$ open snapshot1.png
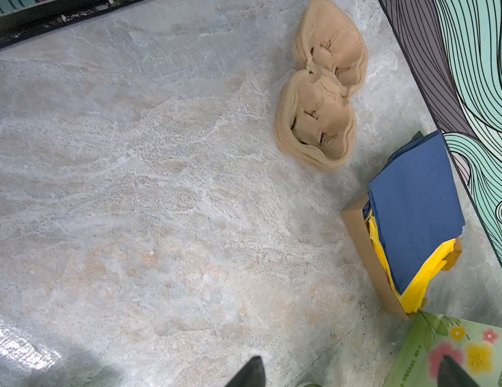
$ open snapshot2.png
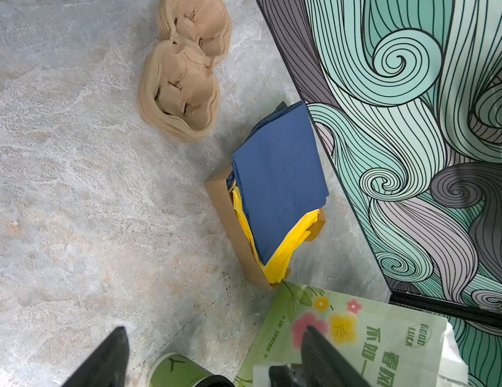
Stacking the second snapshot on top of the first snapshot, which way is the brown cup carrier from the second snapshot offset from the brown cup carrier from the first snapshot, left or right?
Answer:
left
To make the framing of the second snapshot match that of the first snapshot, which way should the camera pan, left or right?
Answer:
left
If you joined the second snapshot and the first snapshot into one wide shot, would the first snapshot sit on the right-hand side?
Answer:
no
